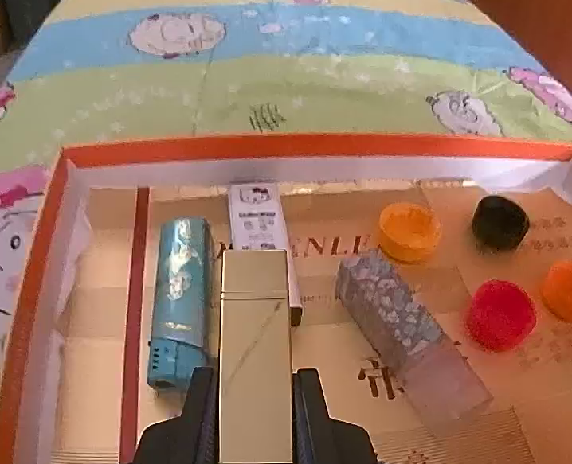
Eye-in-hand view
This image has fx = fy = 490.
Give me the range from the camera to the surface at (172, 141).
I'd estimate 23 cm.
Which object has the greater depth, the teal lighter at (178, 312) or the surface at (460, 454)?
The teal lighter at (178, 312) is the farther one.
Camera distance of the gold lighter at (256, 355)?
Estimated at 12 cm.
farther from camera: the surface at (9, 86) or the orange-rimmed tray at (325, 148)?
The surface at (9, 86) is further away.
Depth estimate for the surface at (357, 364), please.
About 19 cm.
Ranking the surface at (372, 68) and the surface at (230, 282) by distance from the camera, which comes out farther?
It's the surface at (372, 68).
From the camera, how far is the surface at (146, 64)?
Roughly 36 cm.
